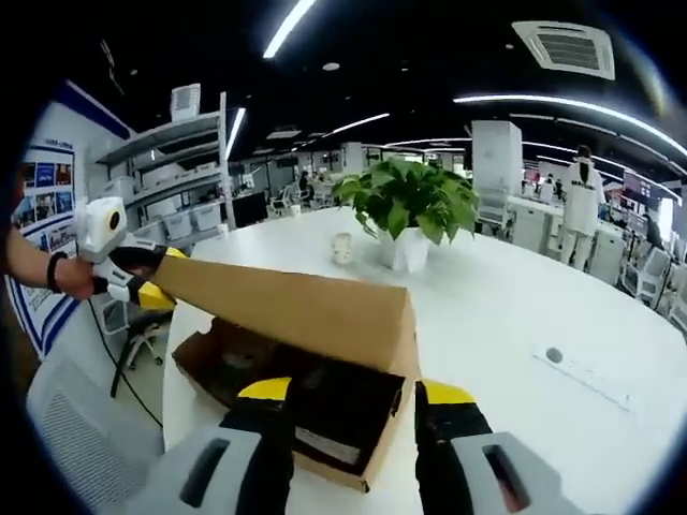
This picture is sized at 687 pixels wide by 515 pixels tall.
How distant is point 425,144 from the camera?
5.125 metres

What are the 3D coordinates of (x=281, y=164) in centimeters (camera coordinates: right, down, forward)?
(-203.0, -311.5, 548.9)

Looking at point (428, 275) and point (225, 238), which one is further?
point (225, 238)

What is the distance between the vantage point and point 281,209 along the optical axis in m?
4.736

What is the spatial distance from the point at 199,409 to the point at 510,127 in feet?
19.467

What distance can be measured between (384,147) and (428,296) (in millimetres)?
6256

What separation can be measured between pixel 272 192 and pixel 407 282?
6063 millimetres

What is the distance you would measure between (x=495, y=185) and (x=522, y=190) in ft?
2.749

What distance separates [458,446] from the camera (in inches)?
2.02

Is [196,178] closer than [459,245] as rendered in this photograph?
No

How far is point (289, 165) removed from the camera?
557.0 cm

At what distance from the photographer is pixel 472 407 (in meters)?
0.074

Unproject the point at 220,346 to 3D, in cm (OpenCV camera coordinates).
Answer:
(-19.3, 9.9, 27.4)

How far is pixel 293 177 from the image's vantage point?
573.2 cm

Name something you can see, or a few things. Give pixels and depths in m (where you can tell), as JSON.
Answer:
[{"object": "potted green plant", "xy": [408, 199], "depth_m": 0.505}, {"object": "white table", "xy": [505, 311], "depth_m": 0.411}, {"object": "small glass", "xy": [344, 248]}, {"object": "brown cardboard shoe box", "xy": [204, 363], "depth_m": 0.233}, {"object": "chair", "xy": [140, 327]}]

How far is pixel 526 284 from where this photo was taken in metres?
0.502

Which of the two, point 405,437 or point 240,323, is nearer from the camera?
point 240,323

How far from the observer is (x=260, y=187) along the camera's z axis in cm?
550.0
